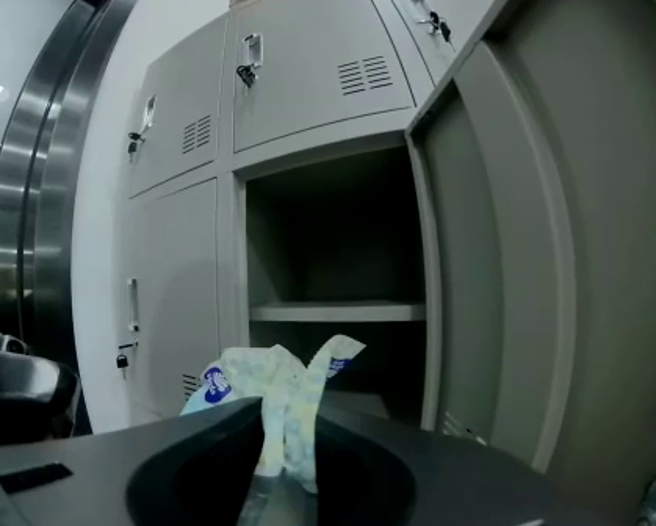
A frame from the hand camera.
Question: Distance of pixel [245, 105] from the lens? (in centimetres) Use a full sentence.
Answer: Seen from the camera, pixel [245, 105] lies at a depth of 33.3 cm.

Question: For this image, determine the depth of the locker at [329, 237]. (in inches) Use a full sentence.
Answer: The range from the camera to the locker at [329, 237] is 26.2 in.

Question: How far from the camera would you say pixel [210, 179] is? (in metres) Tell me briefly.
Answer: The z-distance from the camera to pixel [210, 179] is 0.338 m.

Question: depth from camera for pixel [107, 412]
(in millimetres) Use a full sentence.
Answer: Seen from the camera, pixel [107, 412] lies at a depth of 320 mm.

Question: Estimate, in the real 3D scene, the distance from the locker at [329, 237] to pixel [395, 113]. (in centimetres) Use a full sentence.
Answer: In the real scene, the locker at [329, 237] and pixel [395, 113] are separated by 41.7 cm, point to point.

